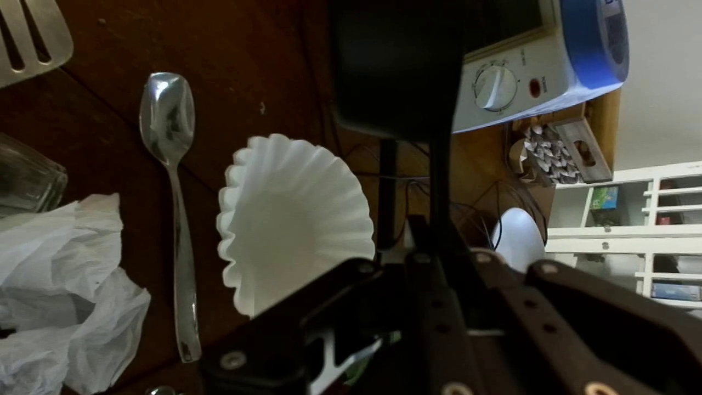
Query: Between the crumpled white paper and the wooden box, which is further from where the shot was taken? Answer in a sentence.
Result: Between the crumpled white paper and the wooden box, the one that lies farther from the camera is the wooden box.
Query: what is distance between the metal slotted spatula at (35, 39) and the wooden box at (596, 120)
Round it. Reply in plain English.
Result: Straight-line distance, the metal slotted spatula at (35, 39) to the wooden box at (596, 120): 91cm.
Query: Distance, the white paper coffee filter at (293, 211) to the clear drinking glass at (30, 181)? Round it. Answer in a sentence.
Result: The white paper coffee filter at (293, 211) and the clear drinking glass at (30, 181) are 19cm apart.
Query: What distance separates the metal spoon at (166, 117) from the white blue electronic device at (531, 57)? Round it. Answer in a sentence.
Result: The distance of the metal spoon at (166, 117) from the white blue electronic device at (531, 57) is about 31cm.
